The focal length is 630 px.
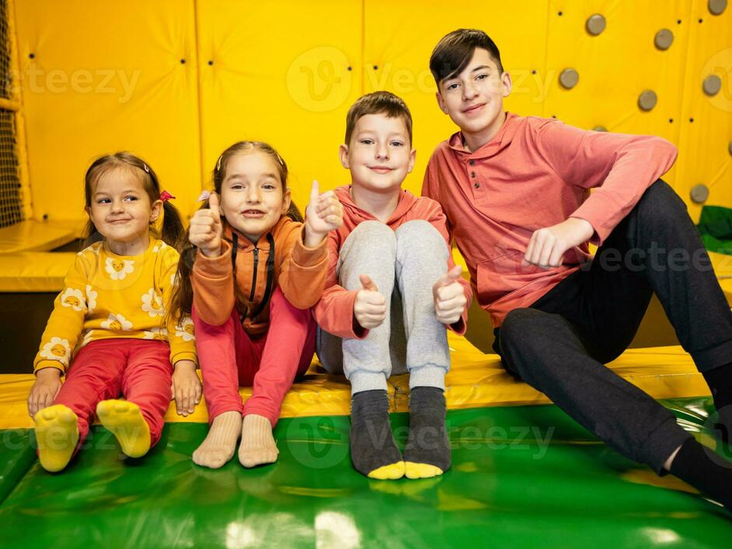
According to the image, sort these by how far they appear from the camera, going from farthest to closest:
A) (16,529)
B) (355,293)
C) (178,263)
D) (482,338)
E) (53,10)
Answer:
1. (53,10)
2. (482,338)
3. (178,263)
4. (355,293)
5. (16,529)

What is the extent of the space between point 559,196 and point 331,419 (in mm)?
739

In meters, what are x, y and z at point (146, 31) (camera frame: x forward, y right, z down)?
(3.82, -1.33, -1.47)

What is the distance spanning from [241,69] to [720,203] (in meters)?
3.36

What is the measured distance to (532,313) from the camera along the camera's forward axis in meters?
1.29

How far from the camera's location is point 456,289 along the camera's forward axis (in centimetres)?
118

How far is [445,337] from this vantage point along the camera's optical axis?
130 cm

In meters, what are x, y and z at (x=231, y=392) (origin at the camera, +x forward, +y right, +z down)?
(1.32, -0.28, 0.25)

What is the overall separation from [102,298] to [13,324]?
985 mm

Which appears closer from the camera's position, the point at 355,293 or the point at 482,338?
the point at 355,293

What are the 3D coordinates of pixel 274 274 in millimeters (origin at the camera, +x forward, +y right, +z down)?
(1408, -206, 1)

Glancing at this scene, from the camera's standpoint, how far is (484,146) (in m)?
1.52

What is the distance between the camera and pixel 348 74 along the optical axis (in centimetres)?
397

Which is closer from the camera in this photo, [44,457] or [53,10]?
[44,457]

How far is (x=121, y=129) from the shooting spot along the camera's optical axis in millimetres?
3927

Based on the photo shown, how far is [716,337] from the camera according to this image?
1171mm

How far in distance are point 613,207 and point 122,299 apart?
3.64 ft

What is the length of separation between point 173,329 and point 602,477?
0.97 meters

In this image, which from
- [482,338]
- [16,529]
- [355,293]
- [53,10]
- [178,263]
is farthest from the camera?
[53,10]

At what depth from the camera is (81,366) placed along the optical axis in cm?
138

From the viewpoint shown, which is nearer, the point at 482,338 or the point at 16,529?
the point at 16,529

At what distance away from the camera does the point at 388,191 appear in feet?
4.68

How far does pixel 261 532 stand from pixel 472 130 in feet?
3.32
